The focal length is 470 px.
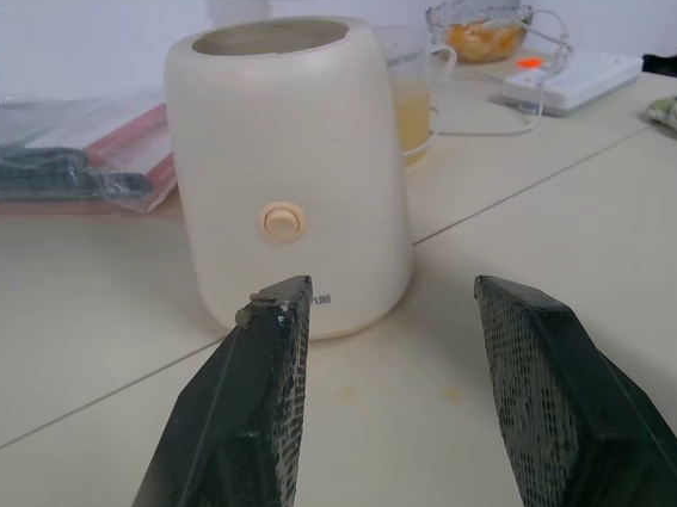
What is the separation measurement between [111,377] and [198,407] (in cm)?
22.3

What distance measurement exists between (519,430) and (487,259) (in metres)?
0.25

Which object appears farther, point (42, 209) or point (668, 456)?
point (42, 209)

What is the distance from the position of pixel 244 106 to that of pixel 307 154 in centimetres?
3.6

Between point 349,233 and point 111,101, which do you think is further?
point 111,101

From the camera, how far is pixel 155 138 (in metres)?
0.45

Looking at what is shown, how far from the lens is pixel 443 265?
0.31 meters

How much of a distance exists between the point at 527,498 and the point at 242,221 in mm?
193

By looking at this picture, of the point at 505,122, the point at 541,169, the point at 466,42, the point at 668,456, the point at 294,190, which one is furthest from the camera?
the point at 466,42

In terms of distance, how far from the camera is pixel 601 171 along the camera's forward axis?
0.41 metres

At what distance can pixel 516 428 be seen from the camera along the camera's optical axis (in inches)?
3.09

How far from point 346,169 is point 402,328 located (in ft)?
0.31

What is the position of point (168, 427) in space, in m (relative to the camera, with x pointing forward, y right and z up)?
(0.063, -0.023, -0.023)

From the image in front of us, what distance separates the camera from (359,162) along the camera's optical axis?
0.793ft

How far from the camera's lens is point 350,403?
0.23m

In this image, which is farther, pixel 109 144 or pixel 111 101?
pixel 111 101

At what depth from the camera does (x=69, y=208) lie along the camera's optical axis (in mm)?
423

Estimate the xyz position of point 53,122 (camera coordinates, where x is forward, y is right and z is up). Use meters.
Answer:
(0.463, -0.281, 0.129)

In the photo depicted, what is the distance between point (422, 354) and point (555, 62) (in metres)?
0.51

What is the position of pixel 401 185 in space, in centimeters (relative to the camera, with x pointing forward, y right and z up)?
(27.1, 3.6, 3.9)

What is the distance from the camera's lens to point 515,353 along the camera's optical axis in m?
0.08

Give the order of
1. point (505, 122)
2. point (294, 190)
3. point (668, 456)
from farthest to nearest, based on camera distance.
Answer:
point (505, 122)
point (294, 190)
point (668, 456)

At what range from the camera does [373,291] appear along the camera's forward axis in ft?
0.89
